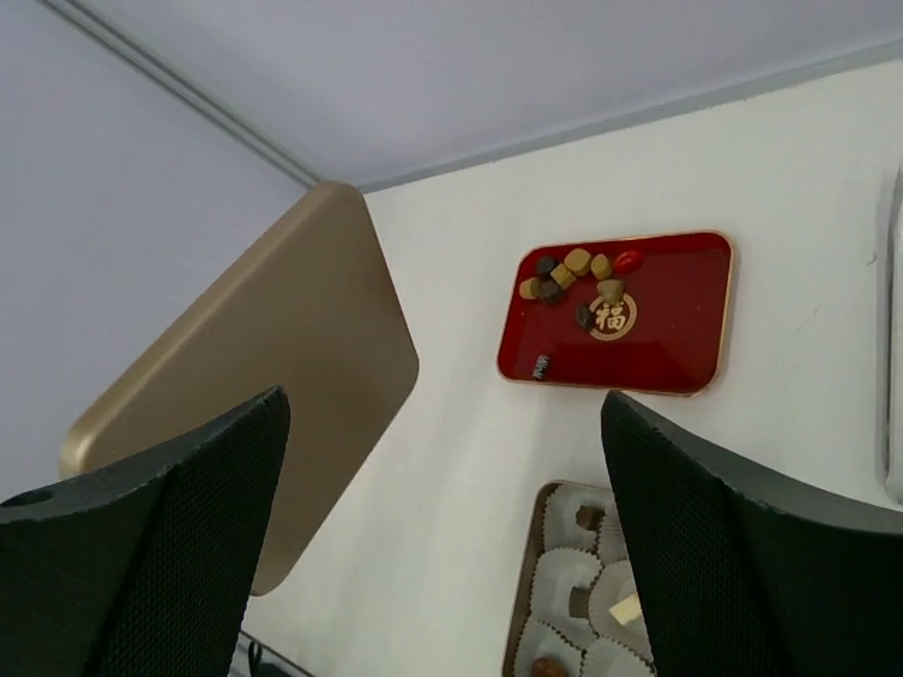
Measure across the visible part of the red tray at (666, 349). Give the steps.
Actual span ~ 23.2 cm
Opposite edges: (512, 298), (726, 315)
Apparent span = sqrt((726 - 512)**2 + (315 - 298)**2) = 215 px
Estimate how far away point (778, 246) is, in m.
0.502
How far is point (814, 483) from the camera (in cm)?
42.1
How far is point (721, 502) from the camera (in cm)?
8.3
